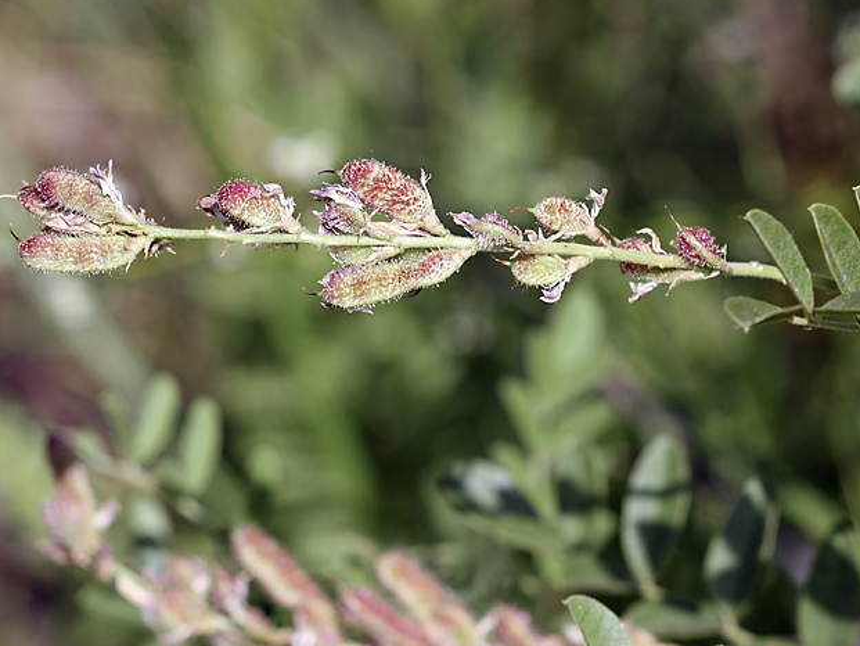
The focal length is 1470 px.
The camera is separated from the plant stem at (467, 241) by 186 mm.
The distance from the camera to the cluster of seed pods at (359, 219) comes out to 191 mm.
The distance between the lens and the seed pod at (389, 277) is 186 mm.
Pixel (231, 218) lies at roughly 193 mm from the camera.
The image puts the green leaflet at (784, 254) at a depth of 192 mm.
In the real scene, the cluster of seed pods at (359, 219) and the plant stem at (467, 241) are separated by 15 mm, point to point.
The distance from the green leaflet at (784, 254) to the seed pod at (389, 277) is 52 mm.
